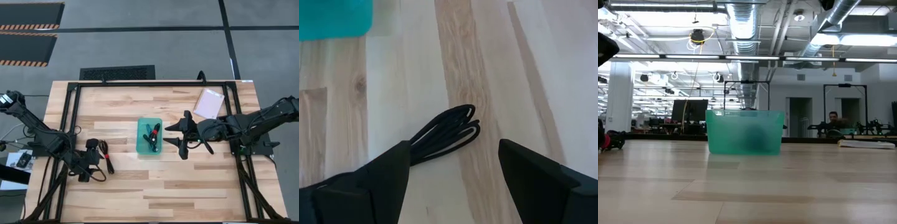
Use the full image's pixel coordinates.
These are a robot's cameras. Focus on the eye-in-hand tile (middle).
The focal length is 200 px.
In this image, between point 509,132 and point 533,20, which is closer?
point 509,132

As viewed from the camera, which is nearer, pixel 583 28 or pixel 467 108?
pixel 467 108

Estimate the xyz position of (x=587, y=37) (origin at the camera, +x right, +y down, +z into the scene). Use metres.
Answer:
(0.165, -0.089, 0.249)

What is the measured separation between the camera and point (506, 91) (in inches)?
8.76

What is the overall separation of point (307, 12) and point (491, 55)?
0.643 feet

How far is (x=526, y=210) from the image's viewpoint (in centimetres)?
8.3

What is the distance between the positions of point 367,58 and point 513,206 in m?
0.216

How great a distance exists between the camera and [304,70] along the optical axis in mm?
217

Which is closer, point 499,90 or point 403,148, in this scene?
point 403,148

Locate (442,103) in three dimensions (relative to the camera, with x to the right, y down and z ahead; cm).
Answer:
(-0.7, -0.9, 21.4)

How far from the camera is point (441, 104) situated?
0.214 metres

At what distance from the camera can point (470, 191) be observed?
190 mm

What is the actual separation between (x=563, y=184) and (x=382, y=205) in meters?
0.057

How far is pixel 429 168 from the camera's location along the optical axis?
19.4 cm

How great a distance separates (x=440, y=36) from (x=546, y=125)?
0.154 meters

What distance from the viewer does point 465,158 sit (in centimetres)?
19.9

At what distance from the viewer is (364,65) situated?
0.223m
